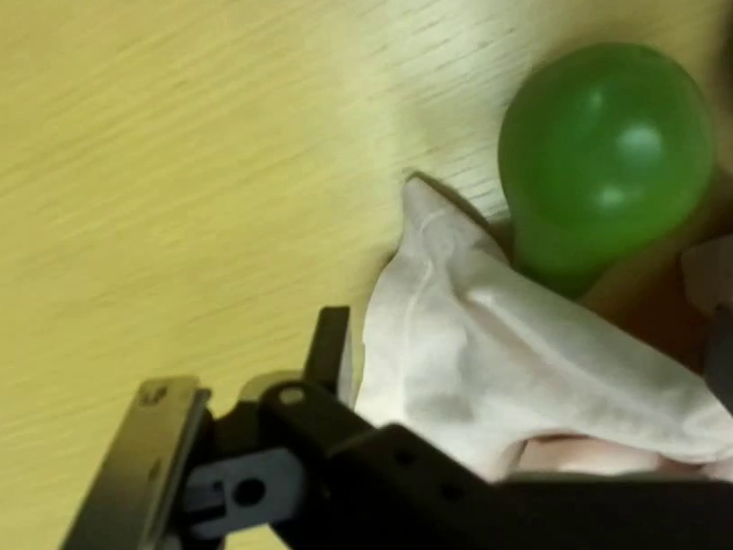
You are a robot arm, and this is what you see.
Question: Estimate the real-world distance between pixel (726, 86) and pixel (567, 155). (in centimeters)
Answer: 8.4 cm

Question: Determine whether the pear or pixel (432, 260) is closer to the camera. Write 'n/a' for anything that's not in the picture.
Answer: the pear

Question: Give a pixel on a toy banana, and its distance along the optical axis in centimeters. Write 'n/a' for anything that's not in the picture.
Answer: n/a

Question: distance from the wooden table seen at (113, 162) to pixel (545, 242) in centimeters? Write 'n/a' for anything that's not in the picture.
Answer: 18.9 cm

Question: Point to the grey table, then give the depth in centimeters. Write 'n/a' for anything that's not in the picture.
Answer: n/a

